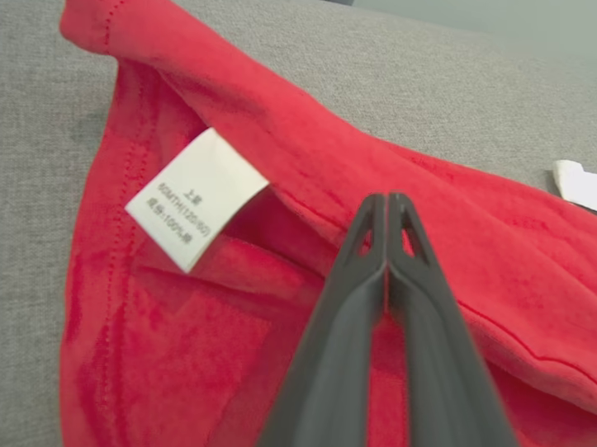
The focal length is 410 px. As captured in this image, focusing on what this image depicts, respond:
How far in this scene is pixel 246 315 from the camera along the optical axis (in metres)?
0.138

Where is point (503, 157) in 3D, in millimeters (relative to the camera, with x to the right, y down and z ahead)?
(127, -40, 233)

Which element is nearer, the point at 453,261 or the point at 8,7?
the point at 453,261

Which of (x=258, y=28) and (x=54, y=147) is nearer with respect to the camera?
(x=54, y=147)

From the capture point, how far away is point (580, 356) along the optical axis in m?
0.119

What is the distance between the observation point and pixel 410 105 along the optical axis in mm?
228

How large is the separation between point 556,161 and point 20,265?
297 mm

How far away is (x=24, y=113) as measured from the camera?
158mm

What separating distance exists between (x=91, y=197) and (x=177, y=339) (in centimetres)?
5.5

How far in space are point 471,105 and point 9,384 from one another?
0.853 feet

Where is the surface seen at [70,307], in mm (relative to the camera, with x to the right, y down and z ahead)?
(-64, 24, 131)

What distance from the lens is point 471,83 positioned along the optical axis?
26.9cm

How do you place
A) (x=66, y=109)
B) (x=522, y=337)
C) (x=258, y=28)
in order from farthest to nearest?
(x=258, y=28)
(x=66, y=109)
(x=522, y=337)

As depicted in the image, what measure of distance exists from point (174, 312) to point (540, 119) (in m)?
0.290

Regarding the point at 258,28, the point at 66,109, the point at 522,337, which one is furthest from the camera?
the point at 258,28

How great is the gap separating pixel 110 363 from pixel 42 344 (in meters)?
0.018

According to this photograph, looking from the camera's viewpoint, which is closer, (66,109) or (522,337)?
(522,337)

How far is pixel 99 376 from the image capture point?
0.417ft

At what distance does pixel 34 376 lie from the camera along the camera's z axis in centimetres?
12.2

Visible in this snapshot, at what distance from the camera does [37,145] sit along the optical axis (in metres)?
0.153

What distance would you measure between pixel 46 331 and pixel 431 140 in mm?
183

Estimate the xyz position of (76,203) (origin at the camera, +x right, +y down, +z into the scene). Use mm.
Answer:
(-72, -7, 147)

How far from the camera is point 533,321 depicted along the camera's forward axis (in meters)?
0.123
